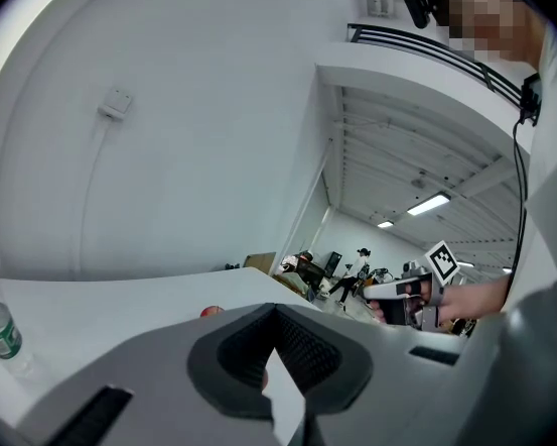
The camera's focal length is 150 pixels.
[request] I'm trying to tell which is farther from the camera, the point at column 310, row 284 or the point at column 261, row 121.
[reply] Looks like the point at column 310, row 284.
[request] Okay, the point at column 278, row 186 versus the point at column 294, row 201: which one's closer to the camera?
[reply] The point at column 278, row 186, by the look of it.
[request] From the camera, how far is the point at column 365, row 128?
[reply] The point at column 365, row 128 sits about 1.72 m away.
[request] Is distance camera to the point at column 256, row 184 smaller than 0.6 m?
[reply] no
